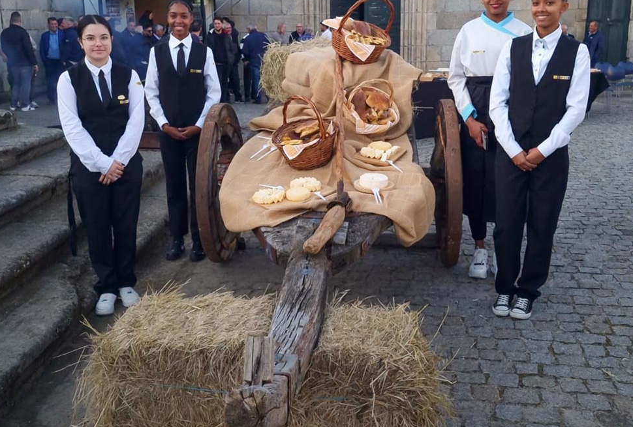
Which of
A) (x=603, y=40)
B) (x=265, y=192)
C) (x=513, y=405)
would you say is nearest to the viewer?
(x=513, y=405)

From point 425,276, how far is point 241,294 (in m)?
1.31

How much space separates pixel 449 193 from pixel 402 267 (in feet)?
3.02

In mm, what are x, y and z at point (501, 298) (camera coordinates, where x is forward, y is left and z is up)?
(4184, -1150, -527)

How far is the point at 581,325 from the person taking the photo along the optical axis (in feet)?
13.1

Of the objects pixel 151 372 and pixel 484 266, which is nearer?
pixel 151 372

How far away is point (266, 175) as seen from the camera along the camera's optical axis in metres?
4.26

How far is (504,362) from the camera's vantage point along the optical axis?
3.57m

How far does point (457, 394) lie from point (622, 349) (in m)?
1.06

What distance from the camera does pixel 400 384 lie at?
2.45m

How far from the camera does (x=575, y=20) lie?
15742 mm

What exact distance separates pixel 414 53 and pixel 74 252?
41.4ft

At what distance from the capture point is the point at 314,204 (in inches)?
144

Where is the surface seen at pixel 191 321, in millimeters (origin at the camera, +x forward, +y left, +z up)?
(2720, 504, -434)

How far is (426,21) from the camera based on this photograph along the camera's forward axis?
15634 millimetres

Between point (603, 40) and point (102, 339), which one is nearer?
point (102, 339)

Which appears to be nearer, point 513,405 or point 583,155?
point 513,405

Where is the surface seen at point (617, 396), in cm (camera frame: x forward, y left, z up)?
(323, -145, -88)

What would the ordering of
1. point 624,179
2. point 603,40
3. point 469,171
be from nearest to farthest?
point 469,171 → point 624,179 → point 603,40

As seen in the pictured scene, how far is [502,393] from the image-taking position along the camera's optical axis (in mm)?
3294

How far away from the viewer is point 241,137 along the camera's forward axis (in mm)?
5282

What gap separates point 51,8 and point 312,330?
13.7 meters

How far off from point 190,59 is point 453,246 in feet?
7.50
